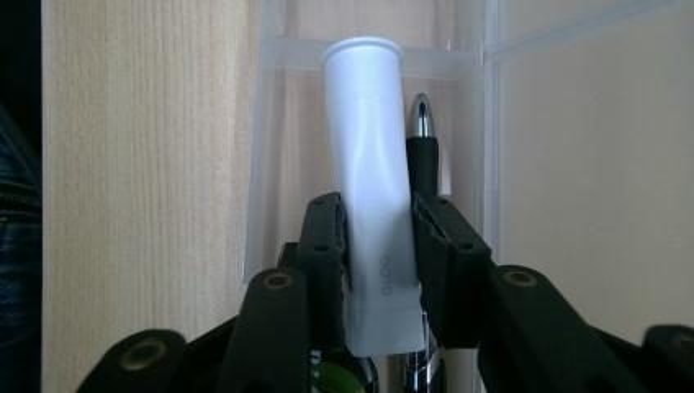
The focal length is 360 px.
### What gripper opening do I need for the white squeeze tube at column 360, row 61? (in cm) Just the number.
1.7

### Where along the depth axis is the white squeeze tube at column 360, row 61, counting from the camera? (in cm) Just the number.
9.0

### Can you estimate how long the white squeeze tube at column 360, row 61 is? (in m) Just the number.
0.079

